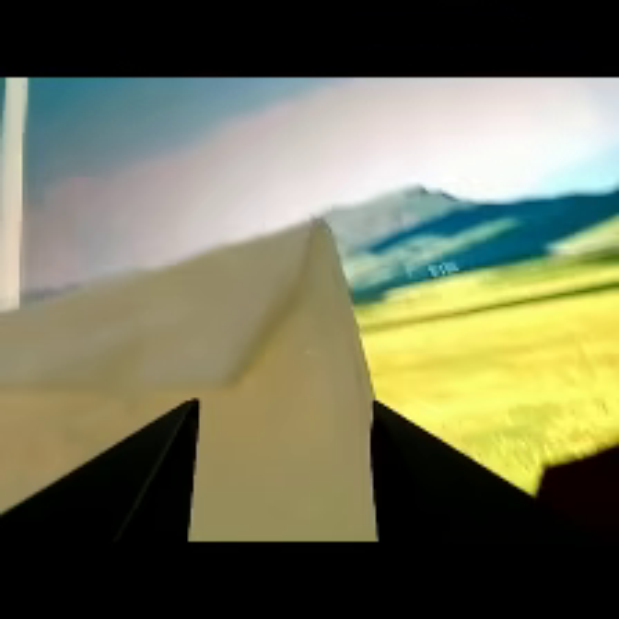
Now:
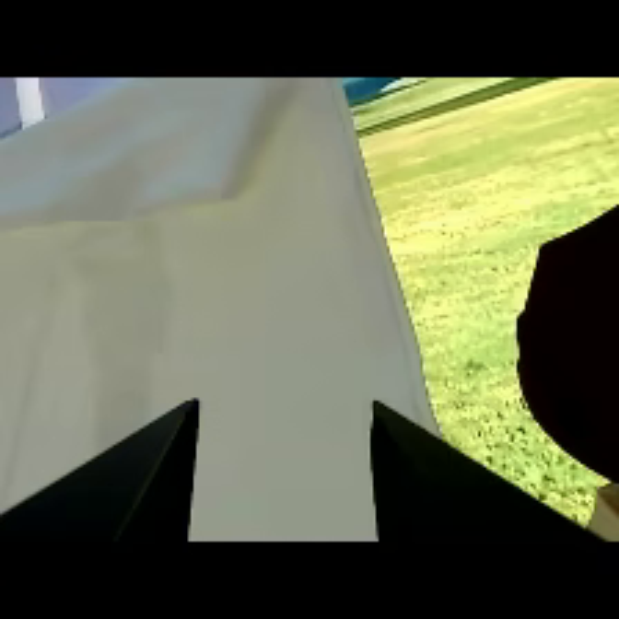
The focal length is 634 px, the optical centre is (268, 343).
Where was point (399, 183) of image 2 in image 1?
[398, 364]
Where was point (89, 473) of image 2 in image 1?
on the gripper
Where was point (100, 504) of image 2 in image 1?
on the gripper
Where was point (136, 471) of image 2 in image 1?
on the gripper
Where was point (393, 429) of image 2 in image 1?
on the gripper
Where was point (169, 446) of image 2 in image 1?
on the gripper
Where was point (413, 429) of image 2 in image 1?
on the gripper
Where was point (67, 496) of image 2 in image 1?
on the gripper
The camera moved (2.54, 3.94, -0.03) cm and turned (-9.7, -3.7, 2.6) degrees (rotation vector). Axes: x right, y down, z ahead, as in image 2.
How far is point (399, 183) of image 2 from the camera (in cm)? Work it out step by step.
Same point in image 1: (398, 364)
Lens distortion: small
With the camera's turn undone = (398, 364) rotated by (9.7, 3.7, -2.6) degrees = (441, 249)
Shift in y = 249 - 183 = 66 px
Pixels from centre = 249 - 343 = -94 px
Depth = (focal length × move down - pixels from centre × move ahead) / shift = (634 × 3.94 - (-94) × (-0.03)) / 66 = (2497.96 - 2.82) / 66 = 2495.14 / 66 = 37.8 cm
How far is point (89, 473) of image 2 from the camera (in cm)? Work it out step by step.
Same point in image 1: it moves with the camera, so can't triangulate
Depth ≈ 12.0 cm
